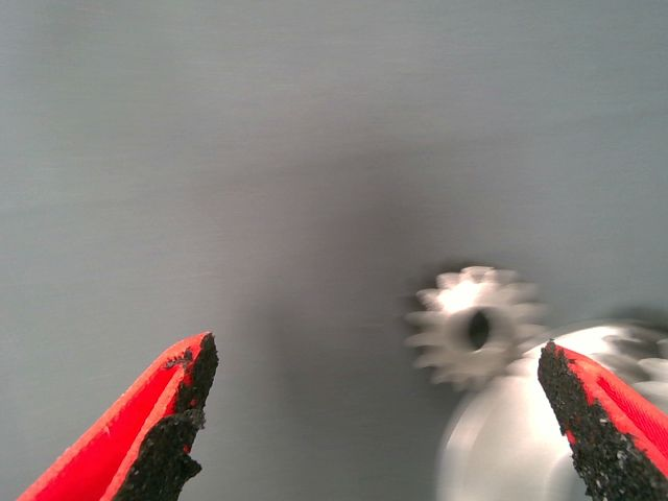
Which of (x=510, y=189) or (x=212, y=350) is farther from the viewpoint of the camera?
(x=510, y=189)

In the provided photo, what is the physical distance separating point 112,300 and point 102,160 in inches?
2.19

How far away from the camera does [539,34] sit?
15.6cm

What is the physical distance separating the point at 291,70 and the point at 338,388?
0.419 feet

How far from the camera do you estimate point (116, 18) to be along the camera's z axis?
0.153 metres

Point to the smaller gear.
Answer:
[475,325]

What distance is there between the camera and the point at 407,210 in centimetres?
16.1

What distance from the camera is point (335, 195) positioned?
0.526 feet

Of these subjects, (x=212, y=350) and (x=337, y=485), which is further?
(x=337, y=485)

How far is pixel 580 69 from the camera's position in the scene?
15.7 cm

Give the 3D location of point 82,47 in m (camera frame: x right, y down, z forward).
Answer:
(-0.099, -0.080, 0.154)

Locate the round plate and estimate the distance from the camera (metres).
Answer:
[501,449], 0.166 metres

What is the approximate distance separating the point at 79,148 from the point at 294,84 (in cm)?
8.8

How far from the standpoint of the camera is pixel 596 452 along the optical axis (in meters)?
0.075

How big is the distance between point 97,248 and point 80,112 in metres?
0.053

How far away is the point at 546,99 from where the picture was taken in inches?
6.22

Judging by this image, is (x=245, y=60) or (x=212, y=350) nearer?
(x=212, y=350)

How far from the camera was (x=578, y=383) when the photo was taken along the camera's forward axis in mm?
82

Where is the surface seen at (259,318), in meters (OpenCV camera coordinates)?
(-0.033, 0.026, 0.165)
